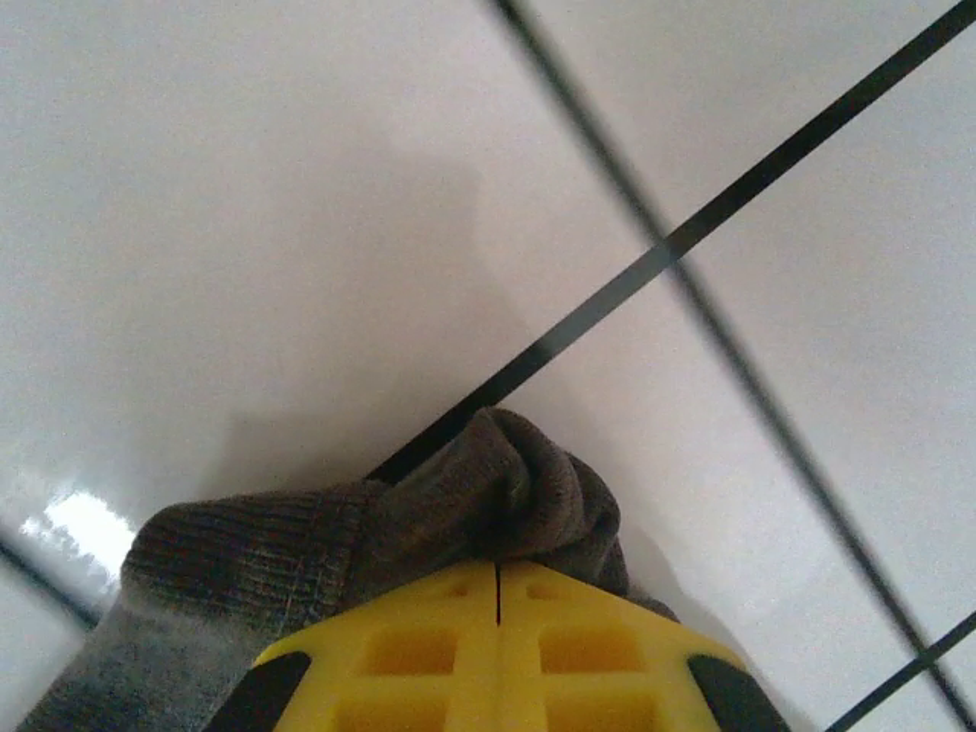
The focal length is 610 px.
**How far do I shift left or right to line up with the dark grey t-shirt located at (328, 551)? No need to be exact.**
21mm to the left to line up with the dark grey t-shirt located at (328, 551).

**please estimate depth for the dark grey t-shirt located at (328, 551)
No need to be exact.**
75mm or so.

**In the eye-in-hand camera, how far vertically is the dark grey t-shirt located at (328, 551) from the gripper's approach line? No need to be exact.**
Move 19mm up.

